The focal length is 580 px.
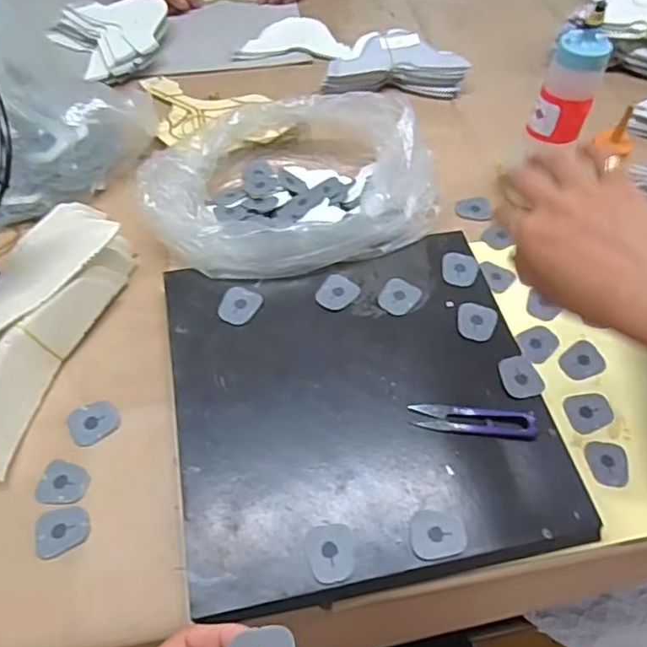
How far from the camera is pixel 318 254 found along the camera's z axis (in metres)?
0.536

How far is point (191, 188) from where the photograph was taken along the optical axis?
22.88 inches

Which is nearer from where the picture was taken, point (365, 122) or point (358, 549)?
point (358, 549)

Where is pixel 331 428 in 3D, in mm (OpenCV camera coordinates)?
(6, 84, 460)

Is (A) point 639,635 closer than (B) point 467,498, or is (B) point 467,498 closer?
(B) point 467,498

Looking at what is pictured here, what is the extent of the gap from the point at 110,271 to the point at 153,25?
16.53 inches

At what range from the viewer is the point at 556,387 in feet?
1.658

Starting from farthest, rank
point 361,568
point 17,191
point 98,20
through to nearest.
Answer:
point 98,20
point 17,191
point 361,568

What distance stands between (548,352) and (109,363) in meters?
0.397

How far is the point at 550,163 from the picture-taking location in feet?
1.268

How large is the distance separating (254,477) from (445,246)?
0.957 ft

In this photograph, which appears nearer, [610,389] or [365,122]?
[610,389]

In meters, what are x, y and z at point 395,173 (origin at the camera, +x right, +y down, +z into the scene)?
(0.071, -0.148, 0.569)

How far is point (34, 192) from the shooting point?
0.622m

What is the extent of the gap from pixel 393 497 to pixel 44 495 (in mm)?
268

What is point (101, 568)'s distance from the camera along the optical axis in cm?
42.1

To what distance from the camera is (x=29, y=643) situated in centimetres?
39.6

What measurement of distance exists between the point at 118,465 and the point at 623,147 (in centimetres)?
51.9

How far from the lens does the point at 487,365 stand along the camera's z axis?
0.493 meters

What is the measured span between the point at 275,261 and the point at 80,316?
18.2 cm

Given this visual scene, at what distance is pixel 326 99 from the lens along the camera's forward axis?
62.7cm

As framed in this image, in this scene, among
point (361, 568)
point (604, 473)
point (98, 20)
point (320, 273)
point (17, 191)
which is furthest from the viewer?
point (98, 20)

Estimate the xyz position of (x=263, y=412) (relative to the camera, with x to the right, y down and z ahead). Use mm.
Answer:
(-48, 73, 469)
